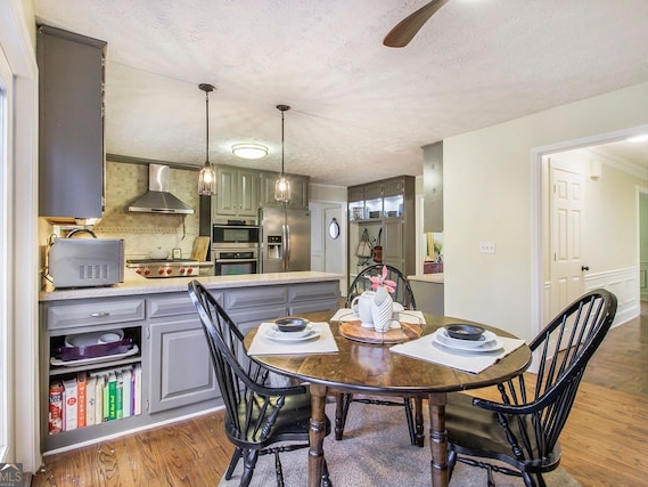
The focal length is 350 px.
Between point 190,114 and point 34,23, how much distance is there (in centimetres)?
142

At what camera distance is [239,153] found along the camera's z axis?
383cm

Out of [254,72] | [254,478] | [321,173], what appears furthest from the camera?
[321,173]

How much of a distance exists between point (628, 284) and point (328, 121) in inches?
201

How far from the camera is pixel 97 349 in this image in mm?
1945

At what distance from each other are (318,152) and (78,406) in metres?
3.50

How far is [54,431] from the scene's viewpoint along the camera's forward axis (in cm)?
183

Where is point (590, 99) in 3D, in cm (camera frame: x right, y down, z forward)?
(213, -115, 283)

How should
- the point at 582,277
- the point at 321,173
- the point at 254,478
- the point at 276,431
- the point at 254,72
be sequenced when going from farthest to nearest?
the point at 321,173
the point at 582,277
the point at 254,72
the point at 254,478
the point at 276,431

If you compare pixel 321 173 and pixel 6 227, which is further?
pixel 321 173

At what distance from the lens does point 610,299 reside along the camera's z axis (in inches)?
50.8

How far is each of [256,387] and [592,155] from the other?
476 cm

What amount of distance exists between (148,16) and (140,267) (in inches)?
131

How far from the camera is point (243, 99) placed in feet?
9.19

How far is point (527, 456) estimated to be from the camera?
1.17 meters

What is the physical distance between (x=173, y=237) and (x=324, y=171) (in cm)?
253

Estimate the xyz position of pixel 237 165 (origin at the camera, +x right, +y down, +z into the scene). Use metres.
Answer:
(-1.31, -1.17, 5.19)

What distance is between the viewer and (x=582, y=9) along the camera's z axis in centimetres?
174

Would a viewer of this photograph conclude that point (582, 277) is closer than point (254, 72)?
No

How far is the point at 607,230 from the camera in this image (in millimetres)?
4659

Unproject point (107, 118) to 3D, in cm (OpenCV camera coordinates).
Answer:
(-205, -119, 323)

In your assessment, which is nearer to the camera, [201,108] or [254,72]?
[254,72]

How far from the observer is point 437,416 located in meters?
1.17
